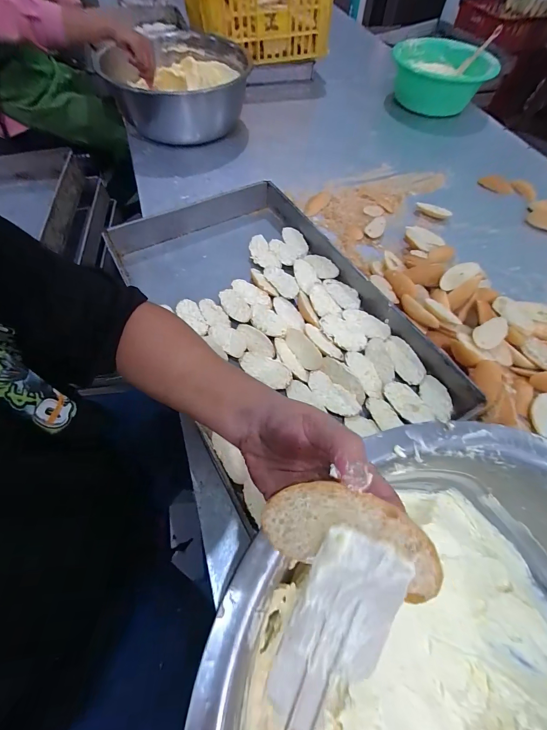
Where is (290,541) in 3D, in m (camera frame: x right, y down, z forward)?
(0.009, 0.096, 0.171)

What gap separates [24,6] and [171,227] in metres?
0.511

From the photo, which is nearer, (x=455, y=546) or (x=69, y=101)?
(x=455, y=546)

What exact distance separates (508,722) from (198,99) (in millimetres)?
1208

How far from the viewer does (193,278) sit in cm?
60.8

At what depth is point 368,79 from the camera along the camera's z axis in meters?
0.988

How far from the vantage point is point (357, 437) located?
188 millimetres

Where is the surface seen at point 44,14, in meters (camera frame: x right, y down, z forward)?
(-0.461, -0.704, 0.605)

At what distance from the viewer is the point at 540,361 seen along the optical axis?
19.50 inches

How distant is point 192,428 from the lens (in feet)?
1.492

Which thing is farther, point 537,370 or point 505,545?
point 537,370

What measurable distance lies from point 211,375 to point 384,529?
184mm

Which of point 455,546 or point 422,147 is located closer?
point 455,546

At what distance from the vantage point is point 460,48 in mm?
884

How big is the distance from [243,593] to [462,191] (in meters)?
0.923

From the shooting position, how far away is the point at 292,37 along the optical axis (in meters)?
0.924

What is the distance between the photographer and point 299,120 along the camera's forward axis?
906 millimetres

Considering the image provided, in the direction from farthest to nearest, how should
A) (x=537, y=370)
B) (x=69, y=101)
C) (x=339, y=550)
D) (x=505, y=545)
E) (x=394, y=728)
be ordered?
(x=69, y=101)
(x=537, y=370)
(x=505, y=545)
(x=394, y=728)
(x=339, y=550)

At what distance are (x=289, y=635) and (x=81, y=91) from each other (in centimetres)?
142.2

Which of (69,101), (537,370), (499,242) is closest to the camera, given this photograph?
(537,370)

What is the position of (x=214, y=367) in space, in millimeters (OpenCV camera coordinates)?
(-57, 2, 294)

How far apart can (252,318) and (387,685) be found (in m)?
0.474

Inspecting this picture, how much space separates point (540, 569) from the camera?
0.369 metres
